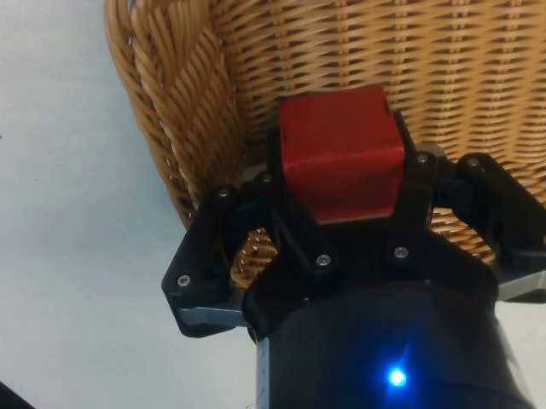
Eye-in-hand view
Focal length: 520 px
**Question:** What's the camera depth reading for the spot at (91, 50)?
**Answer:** Approximately 246 mm.

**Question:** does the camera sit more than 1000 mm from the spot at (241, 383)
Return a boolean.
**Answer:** False

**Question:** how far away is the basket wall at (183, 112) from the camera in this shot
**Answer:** Approximately 207 mm.

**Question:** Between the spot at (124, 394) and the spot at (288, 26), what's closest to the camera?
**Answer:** The spot at (288, 26).

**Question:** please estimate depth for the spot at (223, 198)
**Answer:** Approximately 182 mm.

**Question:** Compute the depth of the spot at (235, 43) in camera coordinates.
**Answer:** Approximately 229 mm.

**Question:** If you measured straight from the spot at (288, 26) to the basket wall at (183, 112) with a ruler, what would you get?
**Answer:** Approximately 60 mm.

